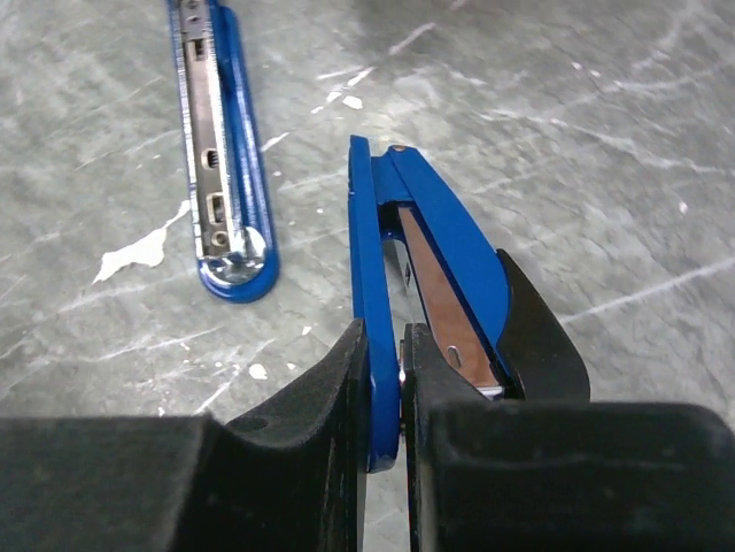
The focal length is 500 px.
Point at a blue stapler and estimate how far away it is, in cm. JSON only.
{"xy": [238, 258], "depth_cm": 22.4}
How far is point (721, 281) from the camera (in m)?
0.248
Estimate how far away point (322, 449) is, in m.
0.067
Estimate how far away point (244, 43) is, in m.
0.260
